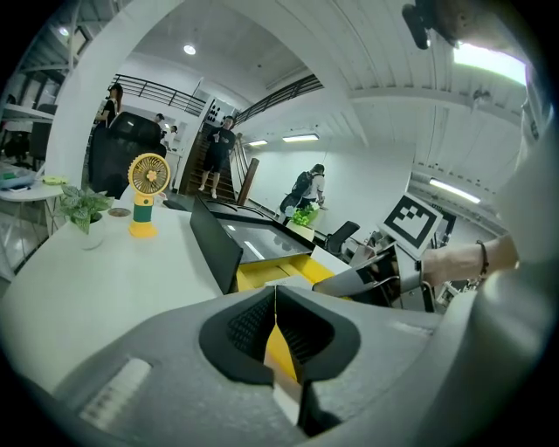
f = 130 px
Input: Which is nearer in depth, point <359, 140> or point <267, 102>?
Output: Point <359, 140>
Input: If you measured straight from point <316, 142> to point <315, 140> with a ruler, what would you get?
Output: 7 centimetres
Input: How far away does point <316, 142> sit from the point where this was shot?
Output: 325 centimetres
Input: Find the real distance, not the image one, between point <267, 102> and point <359, 140>.
Output: 300 centimetres
Input: I need to know if point <349, 208> is closer than 440 centimetres to the camera.
Output: Yes
